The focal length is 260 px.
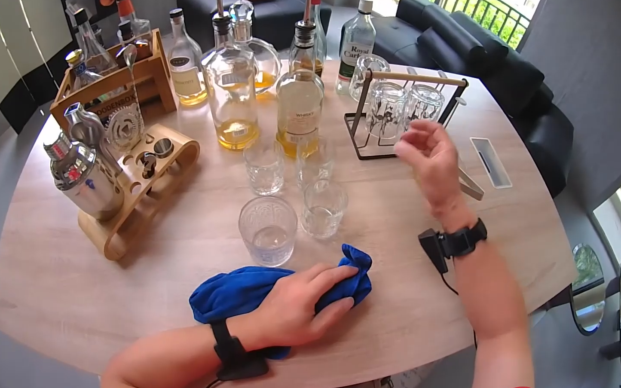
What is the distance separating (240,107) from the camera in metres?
0.512

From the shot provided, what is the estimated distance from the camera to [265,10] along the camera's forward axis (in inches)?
61.95

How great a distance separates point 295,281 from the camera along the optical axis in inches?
12.72

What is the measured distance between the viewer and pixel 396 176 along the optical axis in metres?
0.516

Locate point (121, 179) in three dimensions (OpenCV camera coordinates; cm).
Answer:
(-33.1, -2.3, 37.4)

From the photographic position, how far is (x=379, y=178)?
50.9 centimetres

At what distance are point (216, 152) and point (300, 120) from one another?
194 millimetres

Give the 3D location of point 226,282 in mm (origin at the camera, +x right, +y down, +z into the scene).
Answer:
(-117, 126, 344)

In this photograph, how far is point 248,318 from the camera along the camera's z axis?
30.5 cm

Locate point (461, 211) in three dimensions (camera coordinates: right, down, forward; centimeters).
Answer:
(20.5, 2.5, 31.4)

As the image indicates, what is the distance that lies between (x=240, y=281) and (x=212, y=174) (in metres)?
0.226

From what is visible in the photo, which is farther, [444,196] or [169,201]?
[169,201]

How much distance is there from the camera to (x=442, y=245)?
0.345 metres

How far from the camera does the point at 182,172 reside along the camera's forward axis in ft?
1.520

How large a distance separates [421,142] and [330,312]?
288mm

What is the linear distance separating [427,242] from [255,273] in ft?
0.839

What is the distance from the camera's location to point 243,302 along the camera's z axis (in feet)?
1.089

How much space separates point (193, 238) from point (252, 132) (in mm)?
234

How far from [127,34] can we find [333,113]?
0.505m
